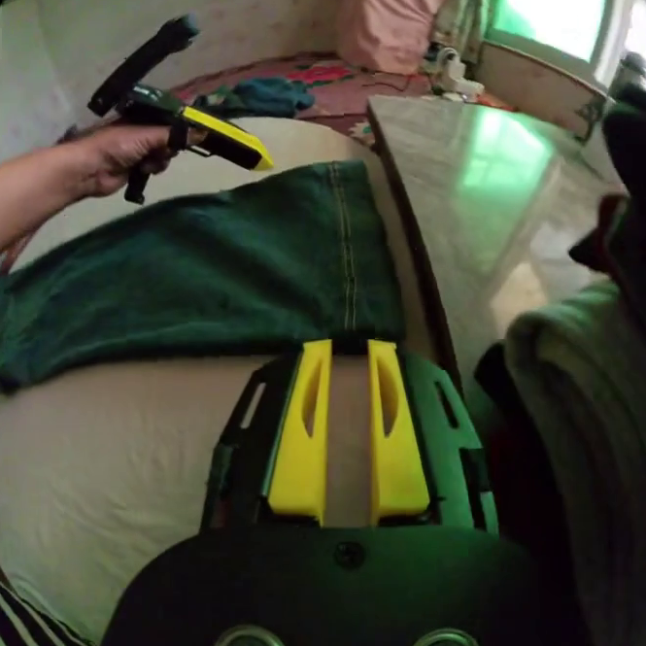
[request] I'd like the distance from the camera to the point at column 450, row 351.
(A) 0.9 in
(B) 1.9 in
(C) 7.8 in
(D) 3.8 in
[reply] (C)
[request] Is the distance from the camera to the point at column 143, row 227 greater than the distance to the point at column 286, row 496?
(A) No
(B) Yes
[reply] (B)
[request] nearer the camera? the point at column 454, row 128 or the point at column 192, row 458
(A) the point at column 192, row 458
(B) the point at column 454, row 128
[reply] (A)
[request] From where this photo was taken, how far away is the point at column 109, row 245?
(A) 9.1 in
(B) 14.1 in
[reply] (B)
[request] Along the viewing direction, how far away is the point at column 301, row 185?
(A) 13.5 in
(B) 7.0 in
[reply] (A)
